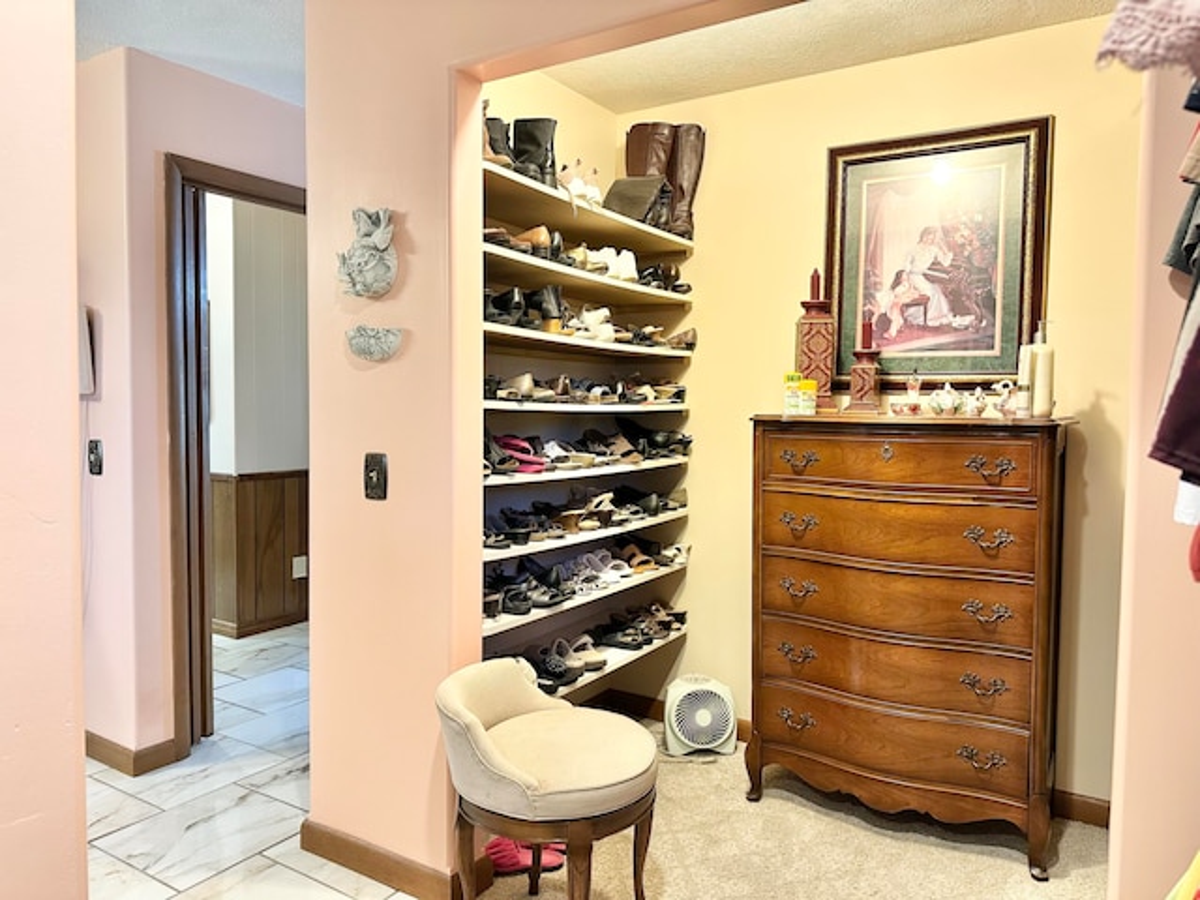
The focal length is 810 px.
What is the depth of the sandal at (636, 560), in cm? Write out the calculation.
Opposite edges: (625, 544), (648, 571)
Real span ≈ 13.7 cm
Span in the image = √((648 − 625)² + (571 − 544)²) = 35 px
Distance from the camera = focal length × real span / span in the image = 810 × 13.7 / 35 = 317.1 cm
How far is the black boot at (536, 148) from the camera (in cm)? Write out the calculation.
Opposite edges: (543, 117), (543, 183)
Real span ≈ 20.0 cm
Span in the image = 183 − 117 = 66 px
Distance from the camera = focal length × real span / span in the image = 810 × 20.0 / 66 = 245.5 cm
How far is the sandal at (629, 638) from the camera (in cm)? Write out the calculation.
Opposite edges: (601, 635), (652, 641)
Real span ≈ 19.5 cm
Span in the image = √((652 − 601)² + (641 − 635)²) = 51 px
Distance from the camera = focal length × real span / span in the image = 810 × 19.5 / 51 = 309.7 cm
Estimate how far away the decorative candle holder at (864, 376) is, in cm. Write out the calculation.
Opposite edges: (864, 348), (862, 411)
Real span ≈ 22.3 cm
Span in the image = √((864 − 862)² + (411 − 348)²) = 63 px
Distance from the camera = focal length × real span / span in the image = 810 × 22.3 / 63 = 286.7 cm
